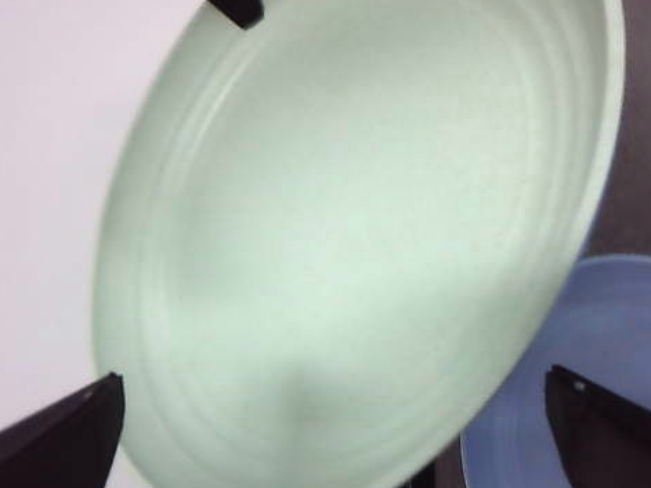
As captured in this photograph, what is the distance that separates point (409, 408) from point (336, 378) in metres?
0.034

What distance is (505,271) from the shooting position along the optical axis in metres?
0.153

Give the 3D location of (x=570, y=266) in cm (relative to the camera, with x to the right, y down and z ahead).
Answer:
(4.4, 0.4, 11.2)

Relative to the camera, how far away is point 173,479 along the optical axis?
0.179 metres

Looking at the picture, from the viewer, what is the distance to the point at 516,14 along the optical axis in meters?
0.165

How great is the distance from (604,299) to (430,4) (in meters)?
0.215

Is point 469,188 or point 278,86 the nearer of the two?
point 469,188

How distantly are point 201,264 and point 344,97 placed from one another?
8.4 centimetres

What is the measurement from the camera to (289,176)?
0.778ft

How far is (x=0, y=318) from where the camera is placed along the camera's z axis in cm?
69.8

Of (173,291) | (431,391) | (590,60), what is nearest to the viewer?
(590,60)

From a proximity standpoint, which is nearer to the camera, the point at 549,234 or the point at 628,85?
the point at 549,234

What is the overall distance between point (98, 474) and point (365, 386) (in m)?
0.080

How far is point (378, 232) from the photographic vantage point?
0.196 m

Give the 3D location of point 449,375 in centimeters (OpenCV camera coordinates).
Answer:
(3.0, 3.2, 15.2)

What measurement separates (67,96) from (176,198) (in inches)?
24.60

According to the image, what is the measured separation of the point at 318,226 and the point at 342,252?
0.018 metres

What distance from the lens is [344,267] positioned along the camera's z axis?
0.670 ft

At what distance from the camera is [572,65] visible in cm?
14.4

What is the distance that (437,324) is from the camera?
6.53 inches

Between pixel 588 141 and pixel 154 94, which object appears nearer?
pixel 588 141

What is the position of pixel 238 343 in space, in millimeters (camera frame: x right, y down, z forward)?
(-30, 35, 219)

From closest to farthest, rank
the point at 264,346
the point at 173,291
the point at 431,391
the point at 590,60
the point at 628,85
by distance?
the point at 590,60, the point at 431,391, the point at 264,346, the point at 173,291, the point at 628,85
